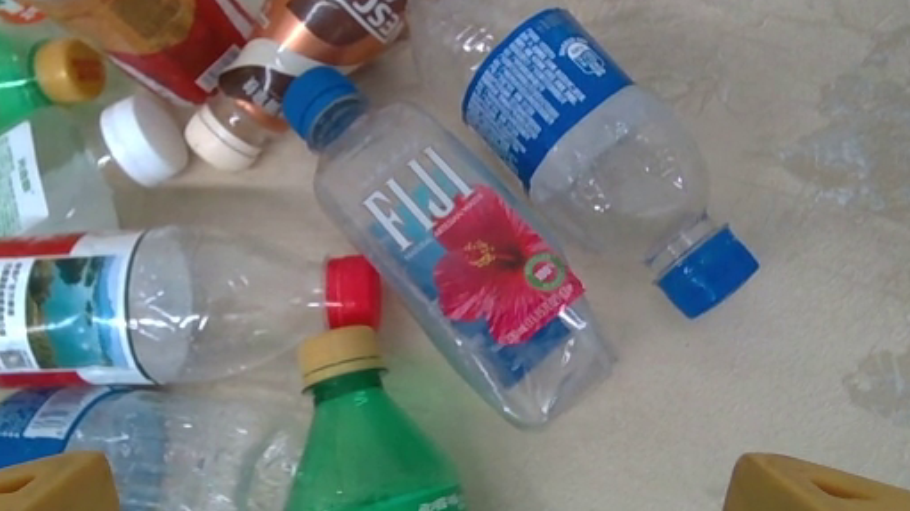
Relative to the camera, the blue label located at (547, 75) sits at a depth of 23.8 centimeters.
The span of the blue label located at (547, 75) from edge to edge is 5.1 centimeters.
